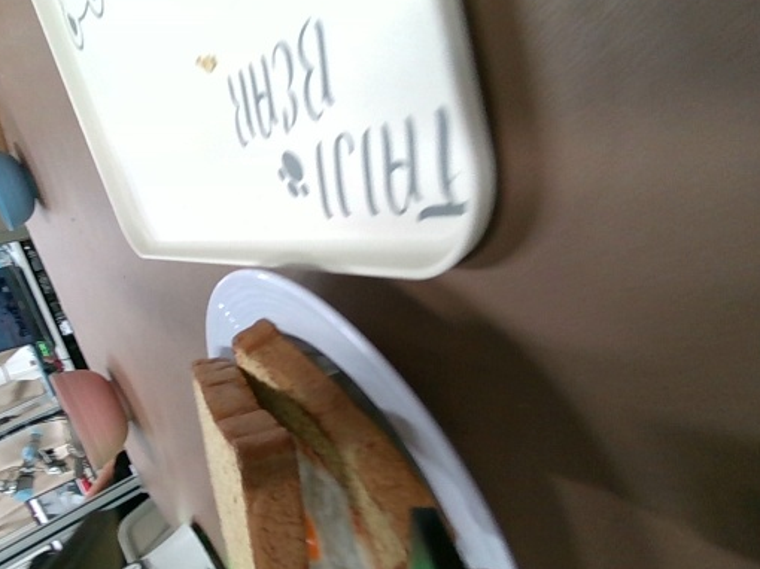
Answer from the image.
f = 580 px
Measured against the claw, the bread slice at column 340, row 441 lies right.
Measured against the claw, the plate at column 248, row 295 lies left.
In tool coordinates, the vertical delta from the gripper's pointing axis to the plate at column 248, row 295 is 0.057 metres up.
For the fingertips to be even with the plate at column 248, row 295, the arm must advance 0.090 metres.
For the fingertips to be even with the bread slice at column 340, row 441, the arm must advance 0.046 metres.
